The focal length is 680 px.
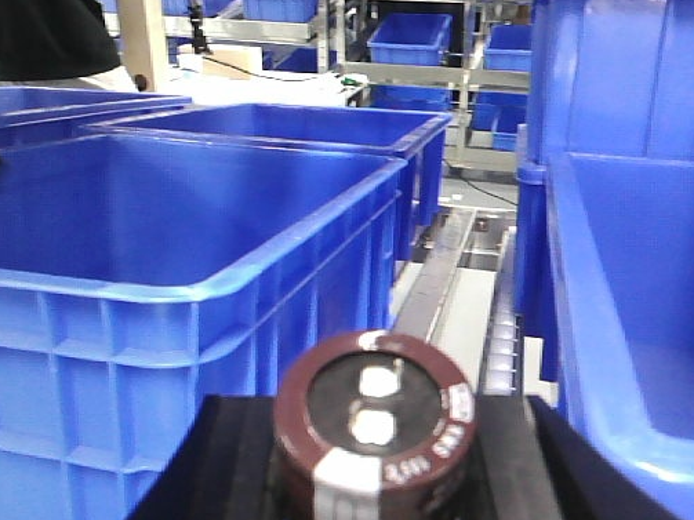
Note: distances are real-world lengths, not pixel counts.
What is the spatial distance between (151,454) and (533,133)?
47.5 centimetres

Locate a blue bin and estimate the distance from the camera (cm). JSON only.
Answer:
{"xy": [166, 226], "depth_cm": 71.1}

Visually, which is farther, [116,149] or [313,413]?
[116,149]

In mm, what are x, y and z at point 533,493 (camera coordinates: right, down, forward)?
(24, 30, 88)

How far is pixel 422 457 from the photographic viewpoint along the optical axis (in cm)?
8.8

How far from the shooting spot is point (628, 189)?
58.6 cm

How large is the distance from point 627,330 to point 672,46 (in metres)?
0.246

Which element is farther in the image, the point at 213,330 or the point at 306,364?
the point at 213,330

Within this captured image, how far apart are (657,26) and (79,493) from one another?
0.533 meters

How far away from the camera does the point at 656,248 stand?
1.938 ft

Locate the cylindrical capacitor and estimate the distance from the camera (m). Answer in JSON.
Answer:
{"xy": [374, 462], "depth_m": 0.088}

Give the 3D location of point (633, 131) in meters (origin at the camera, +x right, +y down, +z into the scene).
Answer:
(0.246, -0.110, 0.584)

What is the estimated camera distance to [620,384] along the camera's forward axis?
208mm

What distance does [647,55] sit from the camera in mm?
565

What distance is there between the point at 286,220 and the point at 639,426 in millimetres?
511

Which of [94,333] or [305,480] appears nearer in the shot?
[305,480]

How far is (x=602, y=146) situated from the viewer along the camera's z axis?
59.6 centimetres

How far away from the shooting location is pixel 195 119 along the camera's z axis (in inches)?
37.74

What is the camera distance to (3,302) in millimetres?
281
